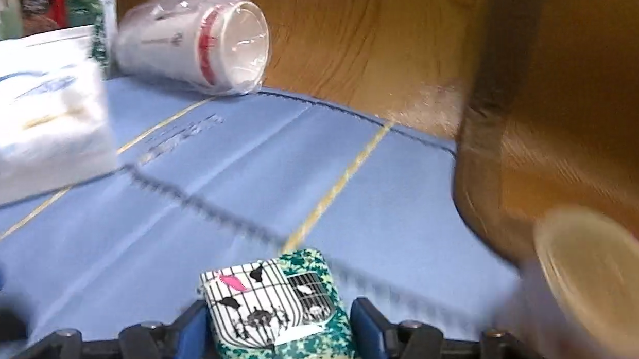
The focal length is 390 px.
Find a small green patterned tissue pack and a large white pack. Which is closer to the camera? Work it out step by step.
Small green patterned tissue pack: pixel (279, 325), depth ≈ 11.9 cm
Large white pack: pixel (12, 145), depth ≈ 20.2 cm
Depths: 11.9 < 20.2
Closer to the camera: small green patterned tissue pack
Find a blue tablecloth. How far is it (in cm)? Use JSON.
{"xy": [238, 176], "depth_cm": 25.1}
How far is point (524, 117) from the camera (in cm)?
28.2
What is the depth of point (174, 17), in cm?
33.2
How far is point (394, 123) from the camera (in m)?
0.324
